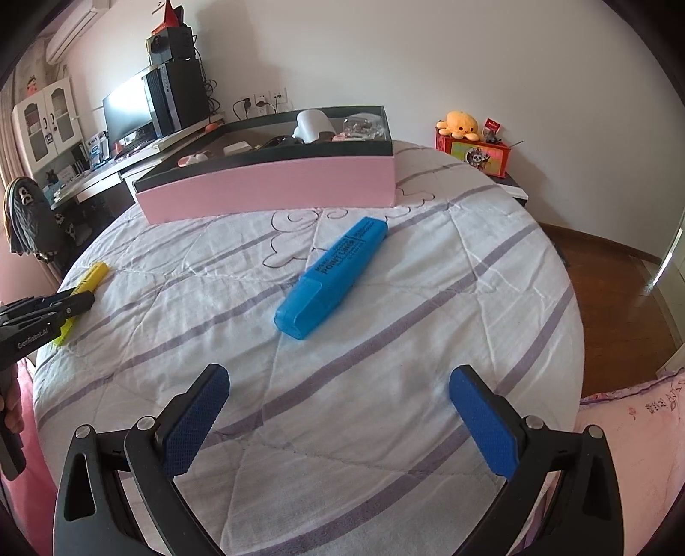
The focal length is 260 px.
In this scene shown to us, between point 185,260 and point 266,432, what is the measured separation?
159 mm

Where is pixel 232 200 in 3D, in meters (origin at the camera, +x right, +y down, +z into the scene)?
(-0.099, -0.087, 0.225)

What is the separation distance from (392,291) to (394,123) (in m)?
1.268

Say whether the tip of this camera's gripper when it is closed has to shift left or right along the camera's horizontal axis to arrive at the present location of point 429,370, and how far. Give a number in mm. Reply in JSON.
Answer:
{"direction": "right", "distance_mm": 41}

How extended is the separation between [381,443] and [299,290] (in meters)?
0.084

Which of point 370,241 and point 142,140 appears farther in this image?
point 142,140

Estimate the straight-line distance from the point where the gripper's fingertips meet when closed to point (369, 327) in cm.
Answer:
2.4

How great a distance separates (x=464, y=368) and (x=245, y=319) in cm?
11.6

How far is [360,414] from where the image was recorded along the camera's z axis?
3.99 inches

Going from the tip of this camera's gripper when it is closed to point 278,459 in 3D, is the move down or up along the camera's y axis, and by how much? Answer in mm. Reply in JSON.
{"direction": "down", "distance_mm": 31}

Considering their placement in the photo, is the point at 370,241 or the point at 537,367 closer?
the point at 537,367

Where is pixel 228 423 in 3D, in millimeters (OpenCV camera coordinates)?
(-49, 59, 102)

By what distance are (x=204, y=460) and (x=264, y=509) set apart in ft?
0.116

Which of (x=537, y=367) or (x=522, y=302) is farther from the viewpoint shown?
(x=522, y=302)

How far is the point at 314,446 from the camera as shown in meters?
0.093

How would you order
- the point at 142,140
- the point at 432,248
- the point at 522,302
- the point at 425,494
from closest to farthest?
the point at 425,494, the point at 522,302, the point at 432,248, the point at 142,140

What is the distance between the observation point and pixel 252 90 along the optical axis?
1.003 meters

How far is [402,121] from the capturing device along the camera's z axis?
1.060m

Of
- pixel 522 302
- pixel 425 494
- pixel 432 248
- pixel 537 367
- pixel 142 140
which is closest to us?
pixel 425 494

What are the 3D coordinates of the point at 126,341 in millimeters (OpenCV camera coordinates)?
(-144, 33, 136)

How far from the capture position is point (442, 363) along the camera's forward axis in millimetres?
112

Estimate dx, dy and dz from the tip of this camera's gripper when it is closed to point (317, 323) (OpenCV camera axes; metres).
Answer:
(-0.011, -0.021, 0.003)

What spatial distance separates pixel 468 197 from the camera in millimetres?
216

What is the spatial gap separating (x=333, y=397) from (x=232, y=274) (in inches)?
4.38

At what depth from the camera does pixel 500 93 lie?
0.815m

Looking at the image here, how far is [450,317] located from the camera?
0.129 metres

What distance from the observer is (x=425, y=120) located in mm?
1032
